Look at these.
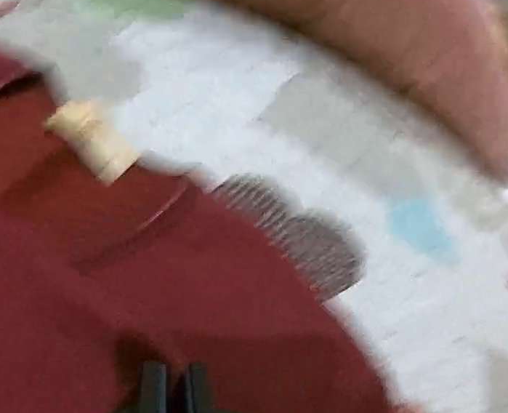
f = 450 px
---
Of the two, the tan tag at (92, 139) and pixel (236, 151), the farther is pixel (236, 151).
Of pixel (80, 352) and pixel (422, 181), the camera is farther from pixel (422, 181).
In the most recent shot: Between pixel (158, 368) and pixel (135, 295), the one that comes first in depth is pixel (158, 368).
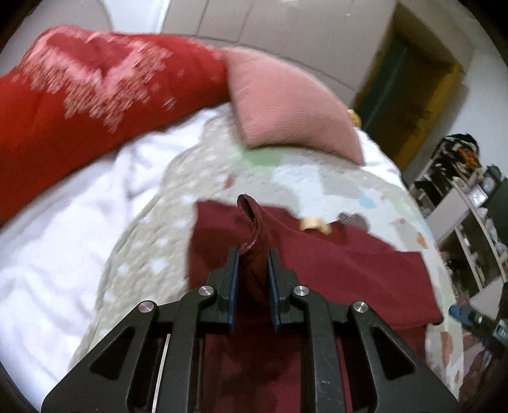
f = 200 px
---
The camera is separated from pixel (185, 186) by 24.8 centimeters.
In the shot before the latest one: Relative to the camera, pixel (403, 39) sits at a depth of 34.2 centimeters.
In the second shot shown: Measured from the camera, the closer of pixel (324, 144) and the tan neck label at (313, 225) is the tan neck label at (313, 225).
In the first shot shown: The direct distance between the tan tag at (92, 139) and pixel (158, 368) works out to 11.1 centimeters.
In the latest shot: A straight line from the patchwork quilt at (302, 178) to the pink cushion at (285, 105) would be 14.5 centimeters long.
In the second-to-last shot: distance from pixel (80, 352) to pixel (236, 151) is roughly 14.2 centimeters
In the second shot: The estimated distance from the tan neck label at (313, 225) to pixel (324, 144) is 25.3 centimeters.
